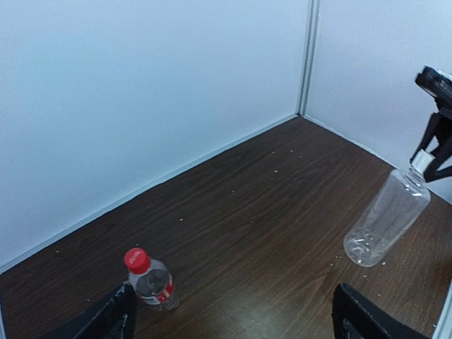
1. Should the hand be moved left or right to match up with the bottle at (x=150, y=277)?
Easy: left.
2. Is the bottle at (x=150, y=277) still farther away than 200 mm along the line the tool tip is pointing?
no
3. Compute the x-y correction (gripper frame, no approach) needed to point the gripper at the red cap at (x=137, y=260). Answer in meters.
The gripper should go 0.117 m left and 0.114 m down.
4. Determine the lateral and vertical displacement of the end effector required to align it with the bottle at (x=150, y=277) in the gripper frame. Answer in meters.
The alignment correction needed for the bottle at (x=150, y=277) in gripper coordinates is 0.112 m left and 0.152 m down.
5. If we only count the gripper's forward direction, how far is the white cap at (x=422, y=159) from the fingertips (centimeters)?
About 16.0 cm along the axis.
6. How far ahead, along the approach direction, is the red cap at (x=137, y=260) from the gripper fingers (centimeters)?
Approx. 13.2 cm.
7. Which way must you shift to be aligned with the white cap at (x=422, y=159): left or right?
That's right.
